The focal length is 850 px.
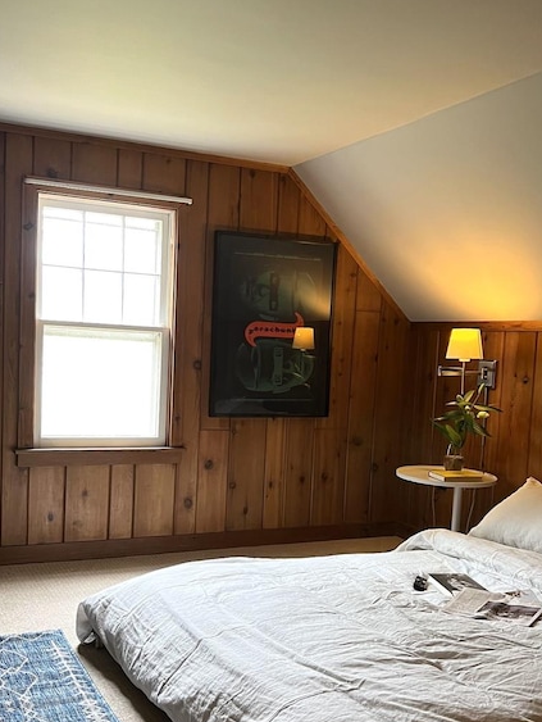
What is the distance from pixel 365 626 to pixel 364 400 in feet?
9.68

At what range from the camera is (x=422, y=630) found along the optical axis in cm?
275

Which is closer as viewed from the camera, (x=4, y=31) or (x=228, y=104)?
(x=4, y=31)

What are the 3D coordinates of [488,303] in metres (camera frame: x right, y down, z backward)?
(1.26, -0.33, -4.94)

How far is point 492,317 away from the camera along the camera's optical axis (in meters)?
5.03

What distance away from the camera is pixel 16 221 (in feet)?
15.1

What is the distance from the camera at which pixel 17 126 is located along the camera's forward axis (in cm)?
457

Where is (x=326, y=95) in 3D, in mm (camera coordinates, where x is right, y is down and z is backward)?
(243, -1168, -3834)

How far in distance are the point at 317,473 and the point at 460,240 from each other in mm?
1792

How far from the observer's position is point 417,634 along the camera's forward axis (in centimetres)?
272

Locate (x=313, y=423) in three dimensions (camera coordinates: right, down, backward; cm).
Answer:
(27, 41, -549)

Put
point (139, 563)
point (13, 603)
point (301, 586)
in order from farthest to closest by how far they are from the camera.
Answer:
point (139, 563) → point (13, 603) → point (301, 586)

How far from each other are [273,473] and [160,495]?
2.51 ft

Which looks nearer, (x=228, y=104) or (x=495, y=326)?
(x=228, y=104)

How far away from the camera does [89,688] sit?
9.88 ft

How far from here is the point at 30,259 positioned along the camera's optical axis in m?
4.64

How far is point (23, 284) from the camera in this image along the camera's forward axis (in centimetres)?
462

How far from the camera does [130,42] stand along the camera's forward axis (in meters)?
3.28

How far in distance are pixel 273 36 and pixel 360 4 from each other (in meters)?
0.43

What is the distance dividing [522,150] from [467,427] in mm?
1599

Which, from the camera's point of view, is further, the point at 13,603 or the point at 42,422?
the point at 42,422

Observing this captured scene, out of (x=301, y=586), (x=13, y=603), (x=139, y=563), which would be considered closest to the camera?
(x=301, y=586)

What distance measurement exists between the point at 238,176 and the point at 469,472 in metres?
2.24
